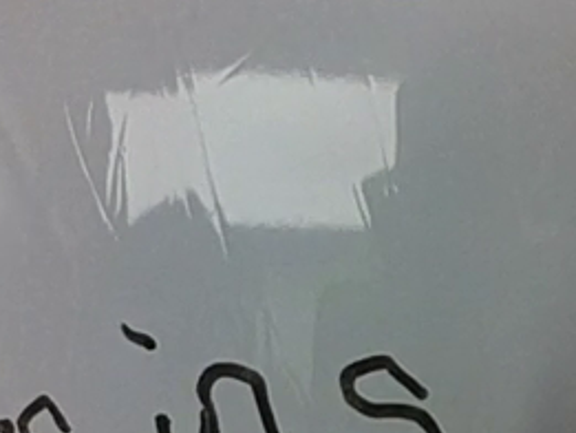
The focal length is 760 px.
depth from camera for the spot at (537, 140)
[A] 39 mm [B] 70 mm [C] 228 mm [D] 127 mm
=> D
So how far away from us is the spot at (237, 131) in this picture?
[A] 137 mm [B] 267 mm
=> A
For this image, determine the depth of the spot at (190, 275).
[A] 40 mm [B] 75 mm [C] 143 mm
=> C
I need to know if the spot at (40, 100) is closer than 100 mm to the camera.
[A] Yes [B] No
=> B
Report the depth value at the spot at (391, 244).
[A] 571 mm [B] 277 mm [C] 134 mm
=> C
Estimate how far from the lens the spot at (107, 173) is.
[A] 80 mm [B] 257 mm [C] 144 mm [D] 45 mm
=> C
